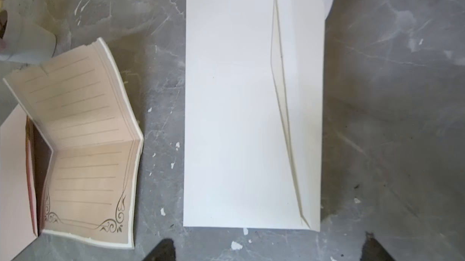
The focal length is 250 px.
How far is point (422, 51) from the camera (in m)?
0.153
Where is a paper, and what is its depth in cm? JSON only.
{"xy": [69, 94], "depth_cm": 27.8}
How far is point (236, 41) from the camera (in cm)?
22.3
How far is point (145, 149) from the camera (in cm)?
25.3
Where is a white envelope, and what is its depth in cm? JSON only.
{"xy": [256, 9], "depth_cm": 21.9}
